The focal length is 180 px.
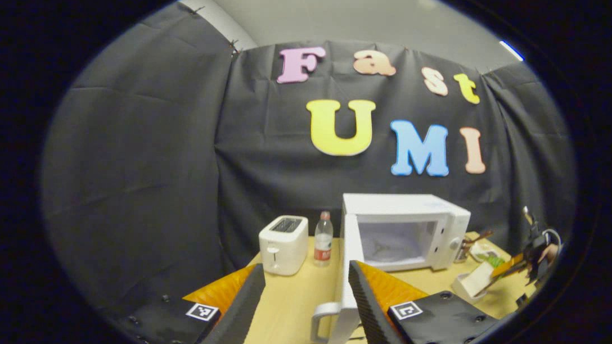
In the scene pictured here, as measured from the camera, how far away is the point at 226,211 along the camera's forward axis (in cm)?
92.2

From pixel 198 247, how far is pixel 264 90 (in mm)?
1008

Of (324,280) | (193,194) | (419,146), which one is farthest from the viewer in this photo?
(419,146)

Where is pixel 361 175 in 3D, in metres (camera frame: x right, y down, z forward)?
(0.280, 0.017, 0.870)

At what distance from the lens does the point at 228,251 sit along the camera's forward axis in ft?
3.141

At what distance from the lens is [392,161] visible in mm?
857

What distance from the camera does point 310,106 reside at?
2.906 feet

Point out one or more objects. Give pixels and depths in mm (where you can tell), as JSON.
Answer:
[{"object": "toaster", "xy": [282, 244], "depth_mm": 510}, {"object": "microwave door", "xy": [345, 295]}, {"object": "water bottle", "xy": [323, 239]}, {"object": "door handle", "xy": [321, 324]}]

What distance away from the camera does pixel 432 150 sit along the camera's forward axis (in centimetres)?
82.0

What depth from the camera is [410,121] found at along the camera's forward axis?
835 millimetres

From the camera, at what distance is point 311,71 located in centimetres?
90.3

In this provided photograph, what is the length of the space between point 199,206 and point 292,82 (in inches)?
35.01

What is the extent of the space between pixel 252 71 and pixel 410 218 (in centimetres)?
117.0

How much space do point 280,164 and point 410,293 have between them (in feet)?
2.786

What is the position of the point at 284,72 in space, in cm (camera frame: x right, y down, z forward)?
(-12.8, -68.7, 92.6)

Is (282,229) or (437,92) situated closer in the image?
(282,229)

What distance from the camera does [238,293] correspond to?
8.6 cm

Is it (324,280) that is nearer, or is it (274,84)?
(324,280)
